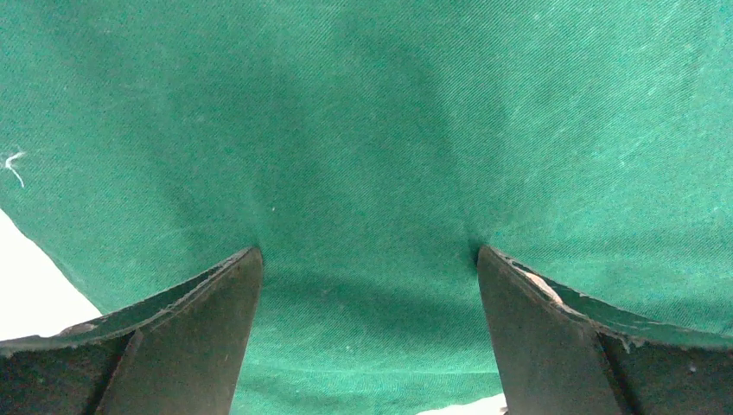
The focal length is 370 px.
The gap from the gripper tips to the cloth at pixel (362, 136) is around 4.8 centimeters.
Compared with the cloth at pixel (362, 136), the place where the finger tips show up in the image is lower.
